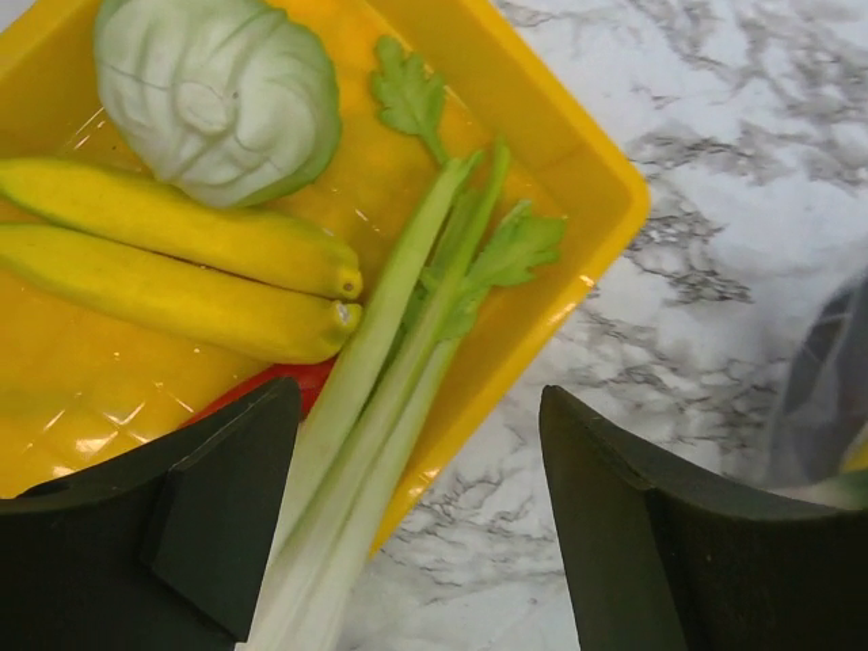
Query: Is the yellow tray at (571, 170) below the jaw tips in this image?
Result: Nope.
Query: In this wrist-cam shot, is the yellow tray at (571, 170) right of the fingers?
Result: yep
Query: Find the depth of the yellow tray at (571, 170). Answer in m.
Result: Approximately 0.286 meters.
